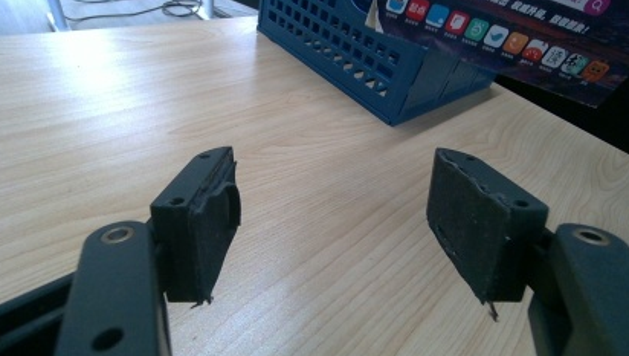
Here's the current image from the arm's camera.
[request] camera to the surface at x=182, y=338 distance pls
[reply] 0.168 meters
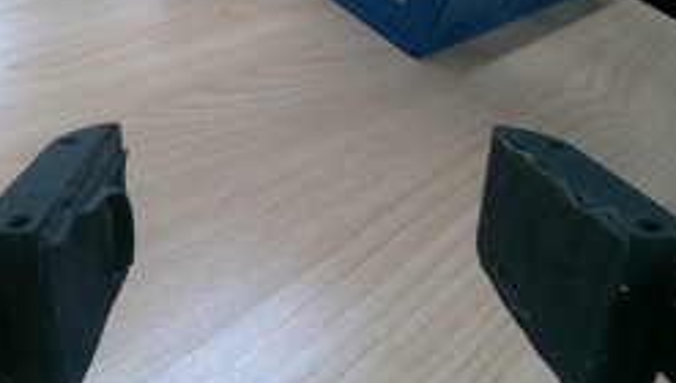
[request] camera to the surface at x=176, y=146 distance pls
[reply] 0.249 meters
